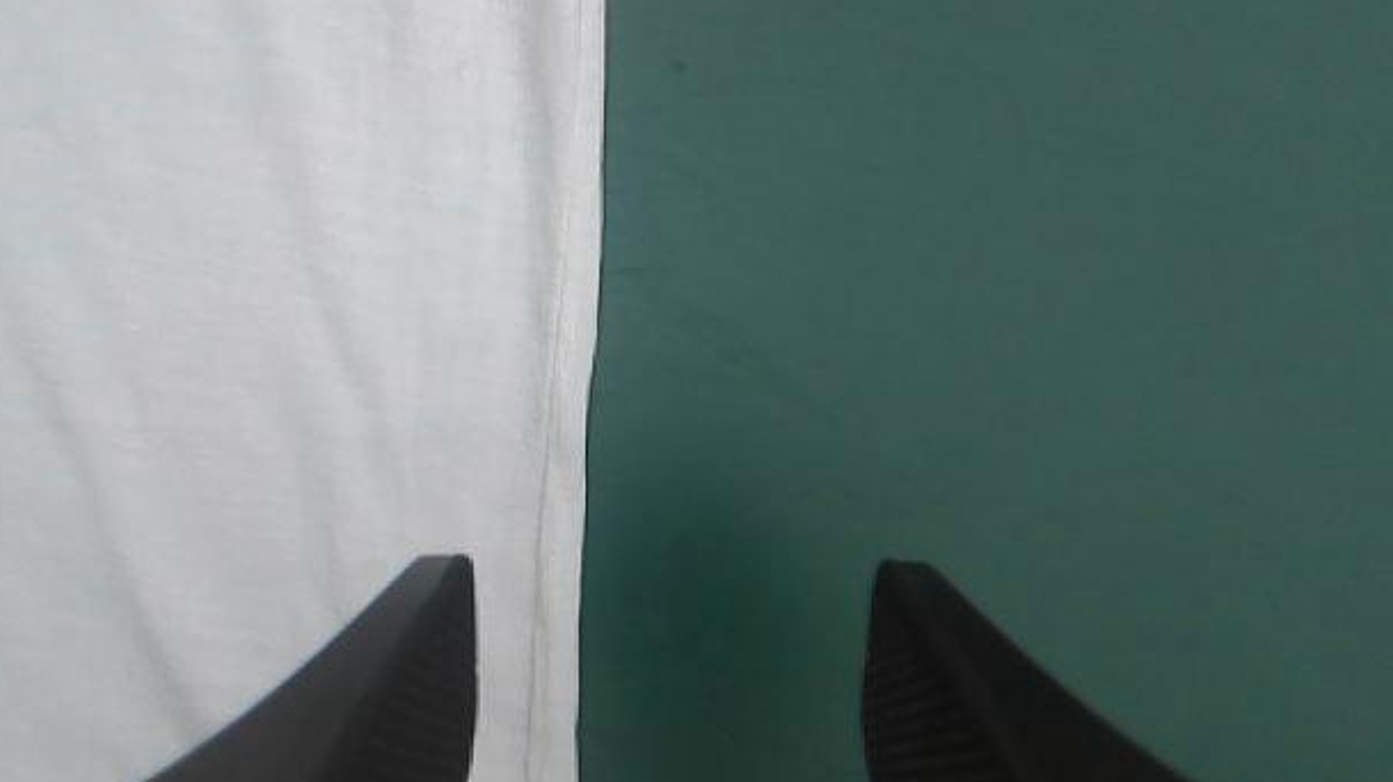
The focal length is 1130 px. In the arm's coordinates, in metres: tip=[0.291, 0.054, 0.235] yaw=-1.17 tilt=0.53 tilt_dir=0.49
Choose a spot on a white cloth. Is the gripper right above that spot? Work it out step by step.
White cloth: at (266, 99)
Going straight down, the gripper lands at: (692, 577)
Offset right in the picture: about -0.109 m
Offset up in the picture: about 0.117 m
Picture right, in the arm's axes = (cos(yaw), sin(yaw)) = (cos(-1.17), sin(-1.17)) = (0.390, -0.921)
Picture up, in the arm's axes = (-sin(yaw), cos(yaw)) = (0.921, 0.390)
Move = offset right * picture right + offset up * picture up = -0.109 * (0.390, -0.921) + 0.117 * (0.921, 0.390) = (0.065, 0.146) m
New position = tip + move = (0.291, 0.054) + (0.065, 0.146) = (0.356, 0.200) m
Distance to move = sqrt(0.065^2 + 0.146^2) = 0.160 m
Lined up (within 0.02 m)? 0.160 >= 0.02, so no
